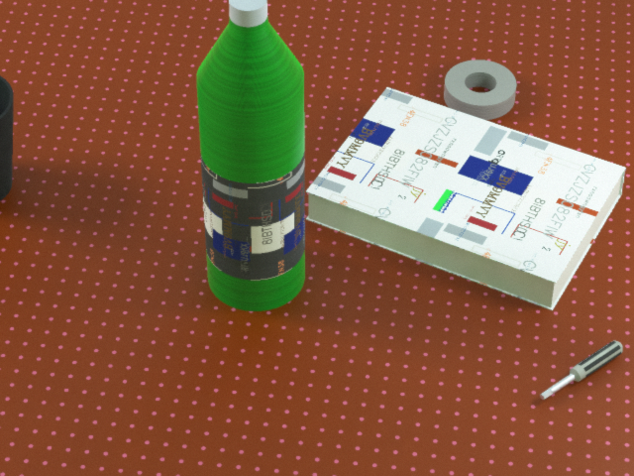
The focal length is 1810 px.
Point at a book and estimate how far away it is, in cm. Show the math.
Location: (467, 196)
Opposite edges: (341, 147), (593, 240)
Size in pixels = √((593 - 341)² + (240 - 147)²) = 269 px
Physical size ≈ 25.1 cm
Depth = focal length × physical size / size in pixels = 1810 × 25.1 / 269 = 168.9 cm
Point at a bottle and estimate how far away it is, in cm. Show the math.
Location: (253, 163)
Opposite edges: (201, 156), (304, 154)
Size in pixels = √((304 - 201)² + (156 - 154)²) = 103 px
Physical size ≈ 8.6 cm
Depth = focal length × physical size / size in pixels = 1810 × 8.6 / 103 = 151.1 cm
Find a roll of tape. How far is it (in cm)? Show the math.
Location: (480, 77)
Opposite edges: (446, 76), (514, 99)
Size in pixels = √((514 - 446)² + (99 - 76)²) = 72 px
Physical size ≈ 7.3 cm
Depth = focal length × physical size / size in pixels = 1810 × 7.3 / 72 = 183.5 cm
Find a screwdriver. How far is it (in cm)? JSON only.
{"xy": [587, 366], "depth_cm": 154.2}
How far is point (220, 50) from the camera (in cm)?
144.0
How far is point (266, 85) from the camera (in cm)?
143.8
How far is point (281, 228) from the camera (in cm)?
154.2
